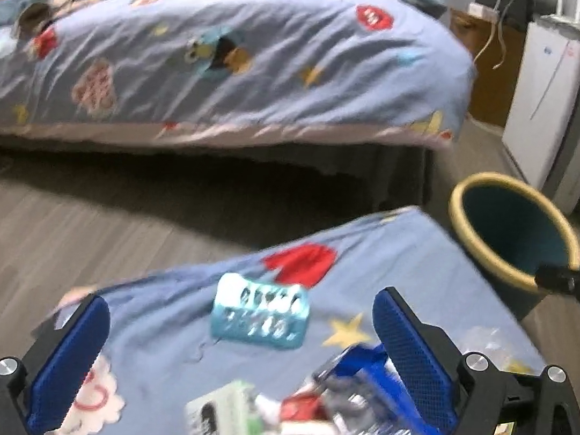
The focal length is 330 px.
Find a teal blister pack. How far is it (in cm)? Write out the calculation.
Position in the image: (259, 312)
Edges: (212, 305), (308, 320)
Apparent size = √((308 - 212)² + (320 - 305)²) = 97 px
Real size ≈ 10.1 cm
Distance = focal length · real size / apparent size = 330 · 10.1 / 97 = 34.4 cm
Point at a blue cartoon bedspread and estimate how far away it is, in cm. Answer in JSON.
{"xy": [188, 309], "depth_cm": 34.0}
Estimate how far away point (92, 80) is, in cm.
73.3
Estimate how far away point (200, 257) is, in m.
0.72
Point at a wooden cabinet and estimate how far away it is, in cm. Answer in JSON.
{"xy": [489, 63], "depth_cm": 106.5}
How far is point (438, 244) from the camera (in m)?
0.39
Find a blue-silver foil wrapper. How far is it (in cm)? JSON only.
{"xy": [371, 407], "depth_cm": 19.9}
